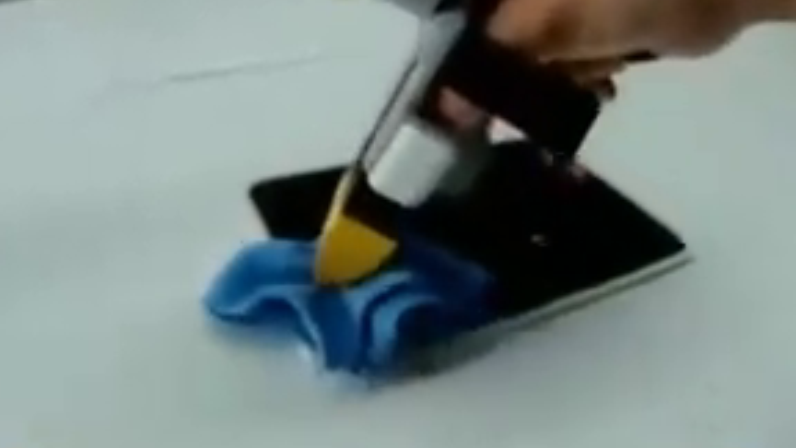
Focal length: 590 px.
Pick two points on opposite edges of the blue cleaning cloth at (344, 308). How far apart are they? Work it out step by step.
True size ≈ 12.8 cm
Endpoints: (205, 305), (490, 312)
Apparent size = sqrt((490 - 205)^2 + (312 - 305)^2) = 285 px
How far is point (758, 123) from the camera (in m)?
0.544
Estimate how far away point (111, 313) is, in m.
0.260
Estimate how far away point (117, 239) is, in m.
0.310
